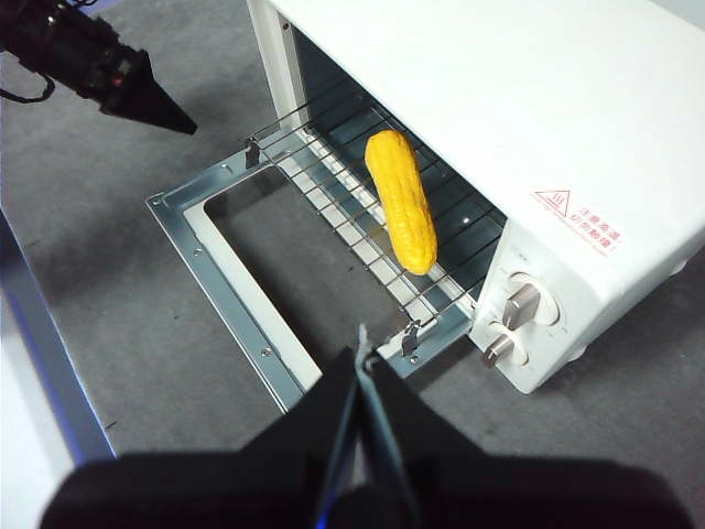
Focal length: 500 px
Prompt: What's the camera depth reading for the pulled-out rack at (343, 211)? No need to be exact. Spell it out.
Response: fifty-one centimetres

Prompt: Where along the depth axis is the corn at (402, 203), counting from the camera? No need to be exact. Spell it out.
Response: thirty-nine centimetres

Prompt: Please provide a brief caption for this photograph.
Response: Open white appliance viewed from a gripper

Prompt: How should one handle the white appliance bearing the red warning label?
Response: Avoid touching its outer surface while it may be hot.

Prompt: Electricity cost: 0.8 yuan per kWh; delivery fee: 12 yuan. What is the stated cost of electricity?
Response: 0.8 yuan per kWh

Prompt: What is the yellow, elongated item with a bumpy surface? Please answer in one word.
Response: Corn

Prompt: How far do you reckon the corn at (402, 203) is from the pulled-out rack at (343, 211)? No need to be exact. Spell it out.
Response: thirteen centimetres

